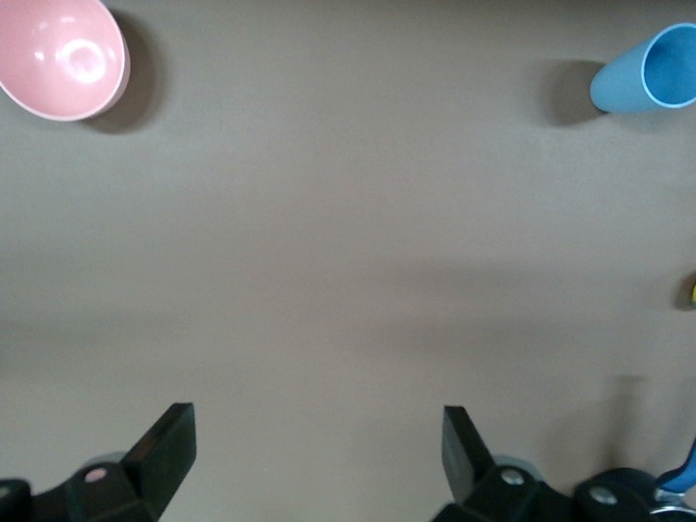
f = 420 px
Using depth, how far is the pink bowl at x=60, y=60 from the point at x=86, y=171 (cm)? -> 12.2 cm.
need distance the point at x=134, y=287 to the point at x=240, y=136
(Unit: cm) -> 23.3 cm.
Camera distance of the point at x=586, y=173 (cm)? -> 53.2 cm.
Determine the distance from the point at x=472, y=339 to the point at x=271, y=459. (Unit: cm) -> 32.5 cm.
